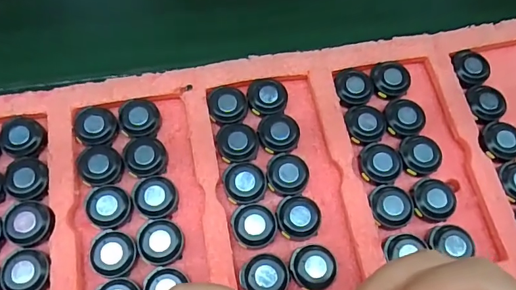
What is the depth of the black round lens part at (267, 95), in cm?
32.7
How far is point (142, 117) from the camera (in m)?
0.31
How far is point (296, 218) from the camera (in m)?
0.29
